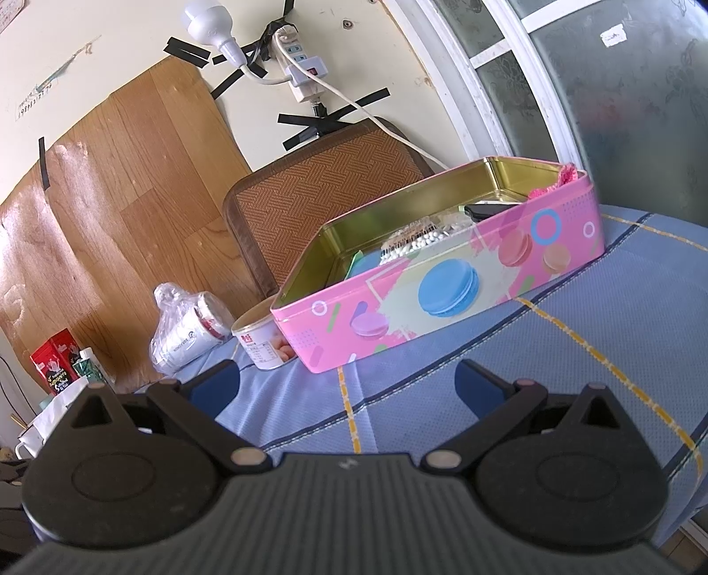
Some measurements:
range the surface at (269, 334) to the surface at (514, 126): 55.1 centimetres.
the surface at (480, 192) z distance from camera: 48.6 centimetres.
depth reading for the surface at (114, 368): 57.7 centimetres.
